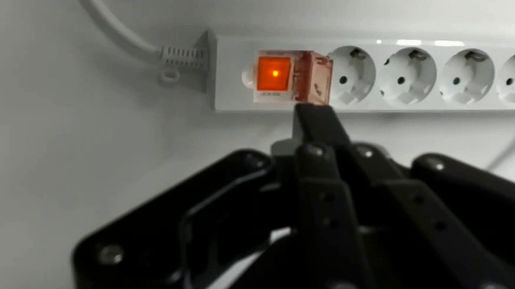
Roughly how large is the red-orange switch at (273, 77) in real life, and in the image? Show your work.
Real size ≈ 2.1 cm
Edge pixels: (273, 90), (274, 56)
Size in pixels = √((274 - 273)² + (90 - 56)²) = 34 px
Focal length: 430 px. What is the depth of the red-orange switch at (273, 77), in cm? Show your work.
Depth = focal length × real size / size in pixels = 430 × 2.1 / 34 = 26.6 cm
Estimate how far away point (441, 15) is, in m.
0.312
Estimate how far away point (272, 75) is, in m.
0.265
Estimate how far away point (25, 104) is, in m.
0.282
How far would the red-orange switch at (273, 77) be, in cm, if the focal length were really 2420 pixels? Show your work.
Depth = focal length × real size / size in pixels = 2420 × 2.1 / 34 = 149.5 cm
